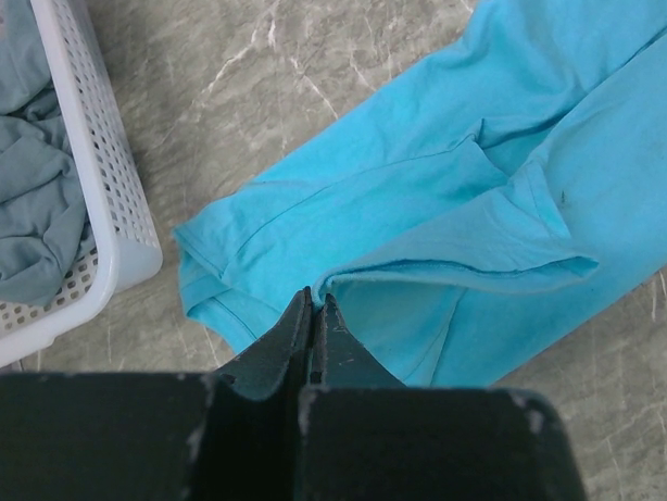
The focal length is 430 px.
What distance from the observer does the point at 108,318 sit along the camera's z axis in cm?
36.5

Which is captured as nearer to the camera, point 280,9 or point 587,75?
point 587,75

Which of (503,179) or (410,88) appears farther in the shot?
(410,88)

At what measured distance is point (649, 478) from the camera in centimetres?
25.8

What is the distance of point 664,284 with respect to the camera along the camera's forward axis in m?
0.262

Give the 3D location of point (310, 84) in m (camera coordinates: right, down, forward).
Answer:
(-0.018, -0.130, 0.333)

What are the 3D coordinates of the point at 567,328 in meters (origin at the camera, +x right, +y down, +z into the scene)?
(0.150, 0.050, 0.270)

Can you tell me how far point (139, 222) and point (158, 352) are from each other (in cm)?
11.0

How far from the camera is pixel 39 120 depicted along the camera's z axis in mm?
370

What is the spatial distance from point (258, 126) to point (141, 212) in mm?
113

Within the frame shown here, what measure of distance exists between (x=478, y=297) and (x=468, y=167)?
0.087m

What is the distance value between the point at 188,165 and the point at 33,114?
0.148 meters

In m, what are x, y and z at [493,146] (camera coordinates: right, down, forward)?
(0.109, -0.071, 0.289)

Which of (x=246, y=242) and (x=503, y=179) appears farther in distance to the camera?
(x=246, y=242)

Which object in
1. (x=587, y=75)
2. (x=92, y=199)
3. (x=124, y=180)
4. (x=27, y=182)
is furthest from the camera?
(x=27, y=182)

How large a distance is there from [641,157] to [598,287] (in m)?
0.086

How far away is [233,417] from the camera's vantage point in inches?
1.69

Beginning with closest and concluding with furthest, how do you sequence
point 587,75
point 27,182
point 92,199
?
point 92,199, point 587,75, point 27,182

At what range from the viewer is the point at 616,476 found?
0.860 feet

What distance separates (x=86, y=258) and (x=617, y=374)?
0.412 meters

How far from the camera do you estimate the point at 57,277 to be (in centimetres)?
35.0

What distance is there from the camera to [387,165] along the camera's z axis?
1.001ft

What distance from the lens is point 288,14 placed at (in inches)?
13.46
